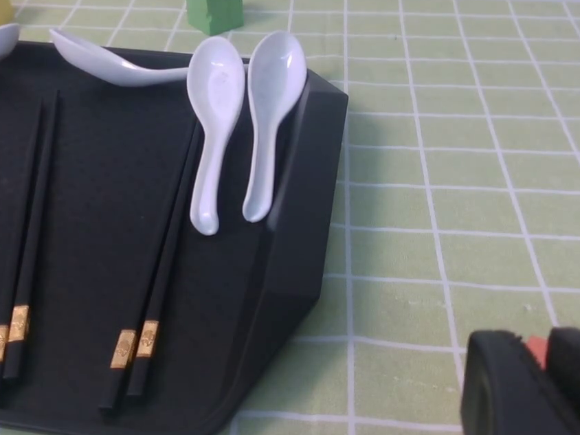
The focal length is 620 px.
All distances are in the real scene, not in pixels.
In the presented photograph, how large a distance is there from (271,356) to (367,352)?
0.048m

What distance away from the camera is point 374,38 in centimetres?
51.9

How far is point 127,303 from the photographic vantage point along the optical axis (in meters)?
0.302

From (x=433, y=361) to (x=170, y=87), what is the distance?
0.273 m

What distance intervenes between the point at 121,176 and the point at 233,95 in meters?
0.092

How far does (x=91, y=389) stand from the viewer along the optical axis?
0.267 meters

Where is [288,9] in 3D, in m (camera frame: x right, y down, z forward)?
(-0.001, -0.184, 0.556)

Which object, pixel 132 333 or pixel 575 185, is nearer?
pixel 132 333

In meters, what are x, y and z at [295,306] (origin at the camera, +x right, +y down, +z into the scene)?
(0.002, 0.039, 0.271)

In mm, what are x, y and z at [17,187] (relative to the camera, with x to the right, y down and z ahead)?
(-159, -18, 363)

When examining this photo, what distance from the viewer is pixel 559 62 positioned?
493 millimetres

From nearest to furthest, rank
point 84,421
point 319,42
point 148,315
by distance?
point 84,421, point 148,315, point 319,42

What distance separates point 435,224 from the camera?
0.351 meters

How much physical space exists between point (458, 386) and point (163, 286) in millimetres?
146

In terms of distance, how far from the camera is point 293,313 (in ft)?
0.887

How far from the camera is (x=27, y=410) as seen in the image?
25.9 cm

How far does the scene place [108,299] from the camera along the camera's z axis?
304mm

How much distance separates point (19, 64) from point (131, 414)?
31.4 centimetres

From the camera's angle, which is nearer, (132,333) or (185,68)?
(132,333)

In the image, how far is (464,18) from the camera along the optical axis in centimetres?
54.9

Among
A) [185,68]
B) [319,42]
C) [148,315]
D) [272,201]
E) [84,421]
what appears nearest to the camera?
[84,421]

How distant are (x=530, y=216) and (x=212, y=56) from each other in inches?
8.96

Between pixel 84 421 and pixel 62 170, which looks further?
pixel 62 170
